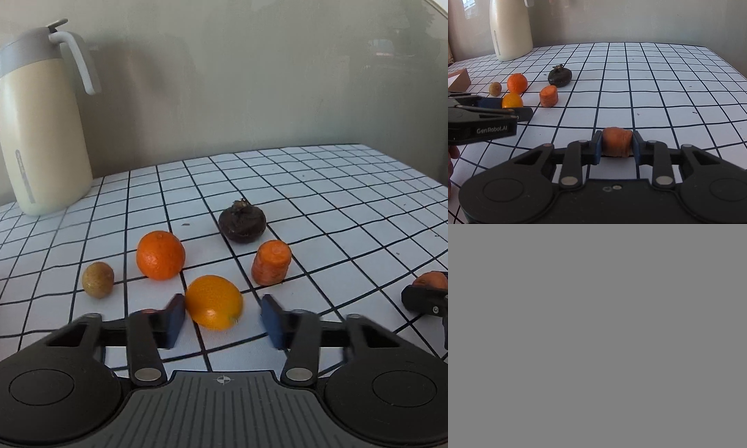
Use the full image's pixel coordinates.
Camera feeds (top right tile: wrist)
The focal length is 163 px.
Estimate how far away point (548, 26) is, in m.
0.493
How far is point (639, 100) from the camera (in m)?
0.243
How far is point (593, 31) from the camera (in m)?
0.508
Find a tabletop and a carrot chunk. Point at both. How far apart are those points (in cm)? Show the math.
Tabletop: pixel (664, 83), depth ≈ 28.4 cm
Carrot chunk: pixel (617, 141), depth ≈ 12.7 cm
Offset across the image ≈ 10.4 cm
Depth offset = 28.4 - 12.7 = 15.7 cm
Total distance = √(offset across the image² + depth offset²) = √(10.4² + 15.7²) = 18.8 cm
